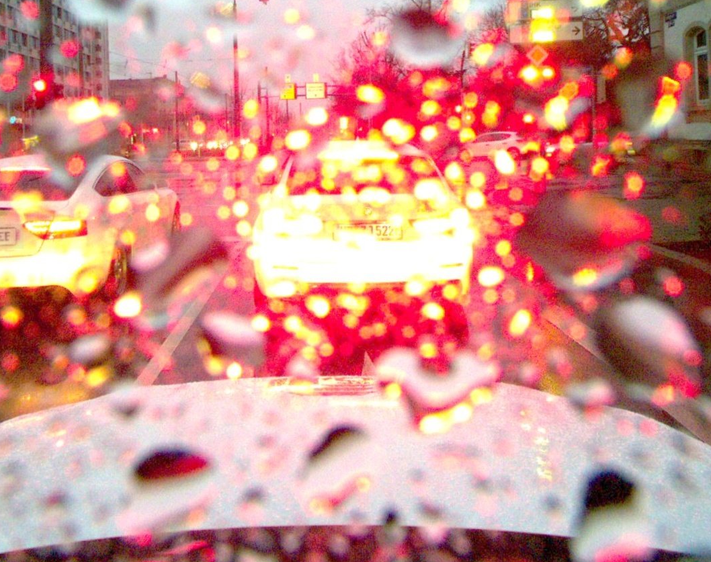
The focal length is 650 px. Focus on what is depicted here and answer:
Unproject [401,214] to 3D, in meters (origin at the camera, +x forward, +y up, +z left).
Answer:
(5.02, 0.51, -0.33)

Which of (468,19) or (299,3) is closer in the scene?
(468,19)

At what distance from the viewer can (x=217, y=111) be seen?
1690 inches

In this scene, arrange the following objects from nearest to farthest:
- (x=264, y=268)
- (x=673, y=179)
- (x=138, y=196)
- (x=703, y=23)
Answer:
(x=264, y=268)
(x=138, y=196)
(x=703, y=23)
(x=673, y=179)

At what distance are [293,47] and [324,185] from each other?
64.8 meters

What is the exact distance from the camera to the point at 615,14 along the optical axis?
15.2 meters

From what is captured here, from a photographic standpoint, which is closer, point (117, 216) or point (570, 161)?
point (117, 216)

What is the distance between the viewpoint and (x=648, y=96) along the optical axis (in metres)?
15.5

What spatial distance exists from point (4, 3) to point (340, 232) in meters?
85.0

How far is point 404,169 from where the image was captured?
5.02 m

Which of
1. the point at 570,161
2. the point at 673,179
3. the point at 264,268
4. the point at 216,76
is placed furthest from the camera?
the point at 216,76

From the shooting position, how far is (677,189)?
1558 cm

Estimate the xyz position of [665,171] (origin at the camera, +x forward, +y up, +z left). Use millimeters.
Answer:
(18285, 3046, -8422)

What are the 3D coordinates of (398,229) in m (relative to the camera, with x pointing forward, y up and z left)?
(4.98, 0.40, -0.30)

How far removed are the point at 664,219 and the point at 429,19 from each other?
8296 millimetres

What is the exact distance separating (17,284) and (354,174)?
2.78m

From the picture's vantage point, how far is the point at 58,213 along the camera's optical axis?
516 centimetres

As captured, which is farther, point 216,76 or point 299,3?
point 299,3

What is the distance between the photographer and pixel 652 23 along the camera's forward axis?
14962 millimetres

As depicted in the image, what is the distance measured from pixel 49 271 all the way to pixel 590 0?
1450 centimetres

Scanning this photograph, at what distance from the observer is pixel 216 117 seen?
47169 mm

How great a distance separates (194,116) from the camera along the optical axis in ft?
153

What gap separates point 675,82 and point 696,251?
1125cm
